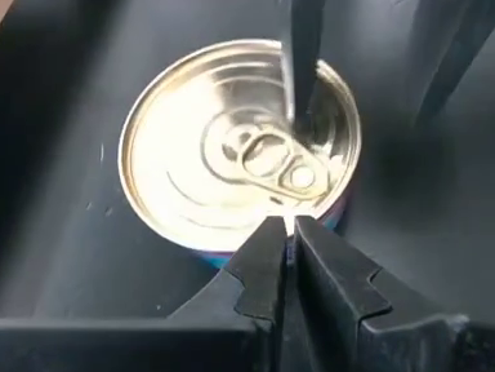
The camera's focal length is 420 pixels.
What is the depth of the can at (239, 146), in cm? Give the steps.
Real size ≈ 7.7 cm
Opposite edges: (123, 186), (356, 107)
Size in the image = √((356 − 123)² + (186 − 107)²) = 246 px
Depth = focal length × real size / size in the image = 420 × 7.7 / 246 = 13.1 cm
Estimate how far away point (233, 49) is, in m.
0.140
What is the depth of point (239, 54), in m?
0.140
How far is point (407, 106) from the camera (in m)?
0.192
